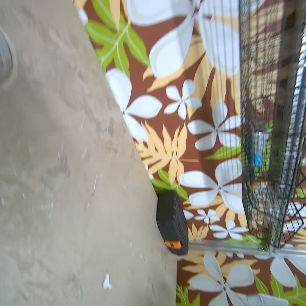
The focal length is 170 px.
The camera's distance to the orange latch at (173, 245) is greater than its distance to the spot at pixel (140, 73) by 23.3 centimetres.
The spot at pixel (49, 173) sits 19.4 centimetres from the camera.
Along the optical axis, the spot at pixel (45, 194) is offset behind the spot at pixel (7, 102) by 3.4 centimetres.
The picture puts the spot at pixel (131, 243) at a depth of 39.1 centimetres.
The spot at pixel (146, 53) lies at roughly 41.8 centimetres from the camera.
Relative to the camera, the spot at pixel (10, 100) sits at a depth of 15.6 centimetres.
